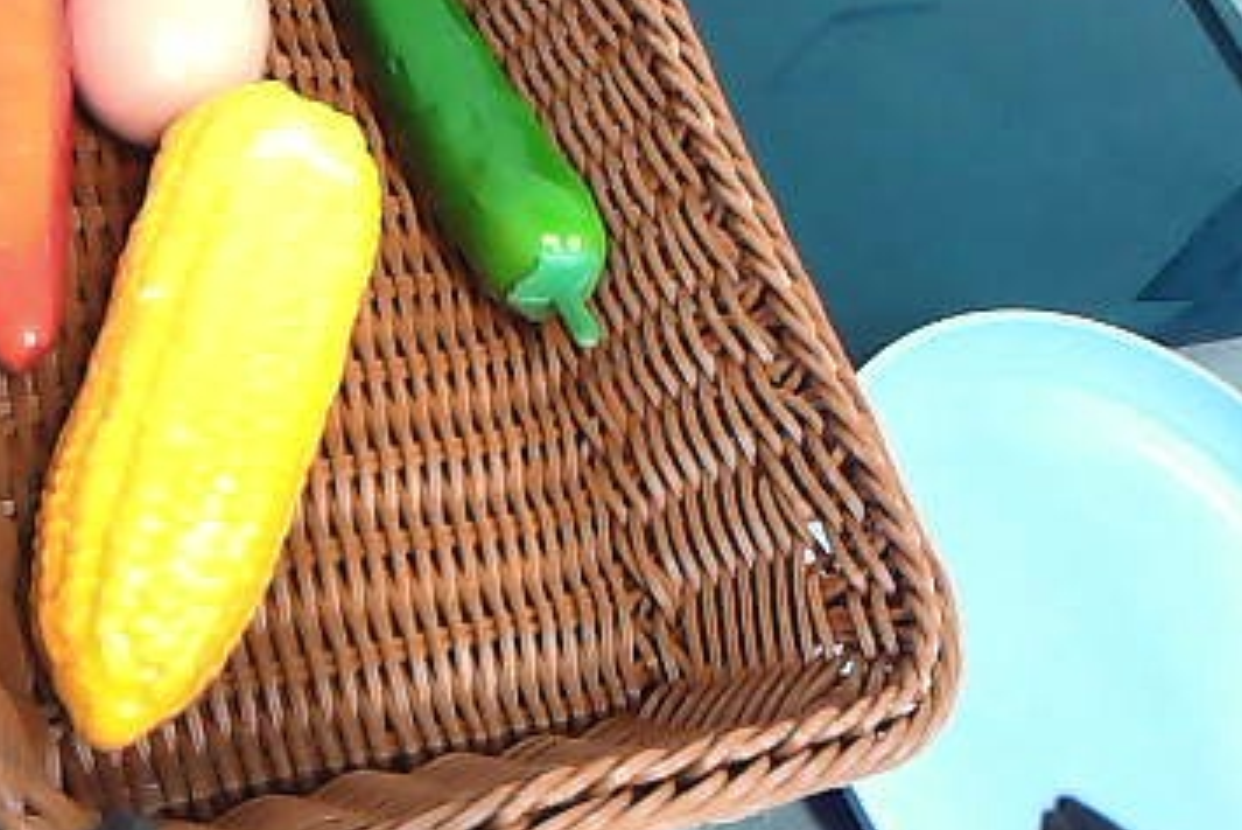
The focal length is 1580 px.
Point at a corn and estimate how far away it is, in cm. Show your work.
Location: (194, 432)
Endpoints: (88, 738), (305, 99)
Apparent size = √((305 - 88)² + (738 - 99)²) = 675 px
True size ≈ 13.2 cm
Depth = focal length · true size / apparent size = 1580 · 13.2 / 675 = 30.9 cm
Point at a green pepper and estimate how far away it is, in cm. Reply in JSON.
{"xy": [512, 201], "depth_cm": 35.4}
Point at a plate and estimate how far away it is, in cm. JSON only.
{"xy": [1201, 642], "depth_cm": 43.1}
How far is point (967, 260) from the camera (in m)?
0.471
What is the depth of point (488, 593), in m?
0.341
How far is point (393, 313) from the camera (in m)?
0.367
